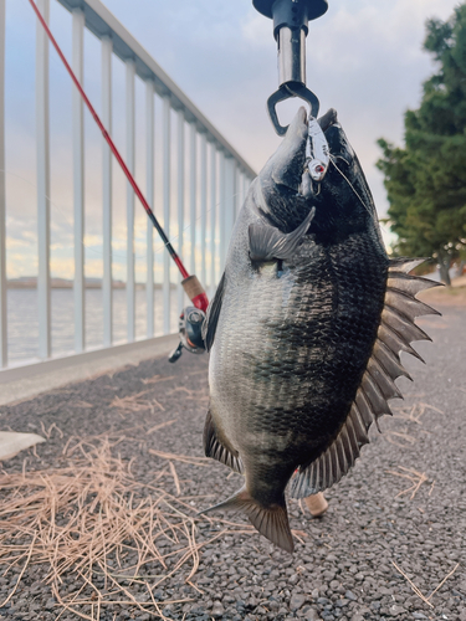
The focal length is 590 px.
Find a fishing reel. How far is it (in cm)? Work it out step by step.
Position in the image: (189, 333)
Endpoints: (175, 362), (196, 308)
Apparent size = √((196 - 175)² + (362 - 308)²) = 58 px
True size ≈ 7.7 cm
Depth = focal length · true size / apparent size = 590 · 7.7 / 58 = 78.3 cm
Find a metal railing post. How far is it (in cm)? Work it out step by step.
Position in the image: (77, 183)
Endpoints: (77, 9), (80, 352)
Apparent size = √((80 - 77)² + (352 - 9)²) = 343 px
True size ≈ 93.5 cm
Depth = focal length · true size / apparent size = 590 · 93.5 / 343 = 160.8 cm
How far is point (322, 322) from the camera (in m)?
0.599
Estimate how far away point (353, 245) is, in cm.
60.6
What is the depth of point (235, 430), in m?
0.638
